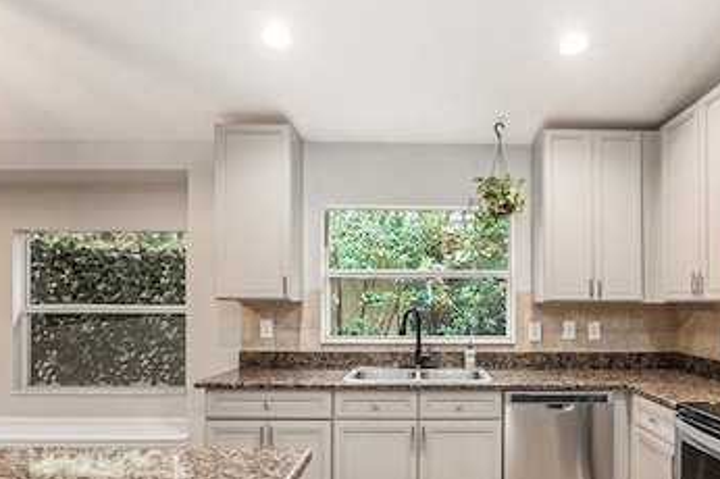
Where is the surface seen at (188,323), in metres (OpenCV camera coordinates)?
(-1.09, 0.57, 3.92)

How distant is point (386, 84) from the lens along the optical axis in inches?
128

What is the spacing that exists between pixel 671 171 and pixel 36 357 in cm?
451

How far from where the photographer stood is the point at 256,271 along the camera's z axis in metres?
3.55

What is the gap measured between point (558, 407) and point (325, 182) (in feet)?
6.86

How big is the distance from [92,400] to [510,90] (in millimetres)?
3553

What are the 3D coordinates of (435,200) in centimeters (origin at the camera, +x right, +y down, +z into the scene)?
(53, -25, 387)

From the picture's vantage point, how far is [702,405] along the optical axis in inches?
85.2

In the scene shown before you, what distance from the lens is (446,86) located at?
3224 millimetres

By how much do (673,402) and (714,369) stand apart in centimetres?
95

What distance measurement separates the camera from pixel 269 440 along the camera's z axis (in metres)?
3.15

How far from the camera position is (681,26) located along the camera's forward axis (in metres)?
2.63

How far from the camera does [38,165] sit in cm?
413

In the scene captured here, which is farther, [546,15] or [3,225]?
[3,225]

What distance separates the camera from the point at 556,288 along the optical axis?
3.33 m

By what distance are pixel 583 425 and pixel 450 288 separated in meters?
1.31

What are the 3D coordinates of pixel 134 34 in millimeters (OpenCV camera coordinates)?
(-1073, -982, 3155)

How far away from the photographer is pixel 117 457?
1.74 meters

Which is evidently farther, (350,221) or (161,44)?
(350,221)

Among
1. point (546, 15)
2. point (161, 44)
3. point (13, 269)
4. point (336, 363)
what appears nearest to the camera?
point (546, 15)

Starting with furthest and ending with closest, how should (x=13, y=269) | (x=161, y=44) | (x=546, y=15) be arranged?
(x=13, y=269)
(x=161, y=44)
(x=546, y=15)

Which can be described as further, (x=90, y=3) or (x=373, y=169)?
(x=373, y=169)

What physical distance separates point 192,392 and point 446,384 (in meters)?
1.72
